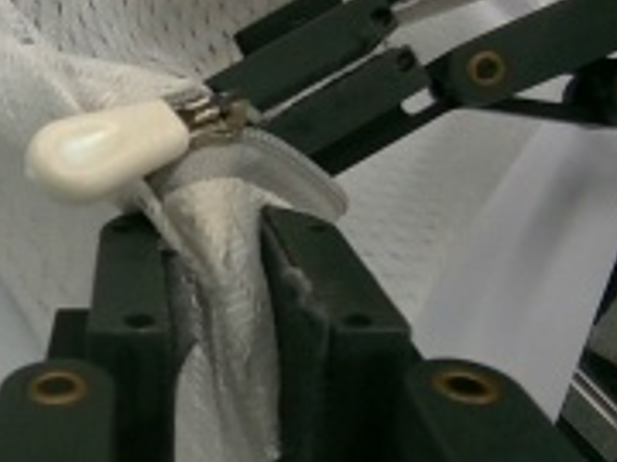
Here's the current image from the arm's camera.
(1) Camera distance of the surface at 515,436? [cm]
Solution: Maybe 6.7 cm.
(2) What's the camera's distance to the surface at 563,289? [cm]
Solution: Estimated at 26.4 cm.
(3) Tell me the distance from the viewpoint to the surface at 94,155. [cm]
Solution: 8.7 cm.
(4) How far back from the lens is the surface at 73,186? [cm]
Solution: 8.7 cm or so.
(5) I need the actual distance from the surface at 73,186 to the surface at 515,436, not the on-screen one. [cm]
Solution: Best guess: 5.4 cm.
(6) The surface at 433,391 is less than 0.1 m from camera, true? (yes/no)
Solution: Yes
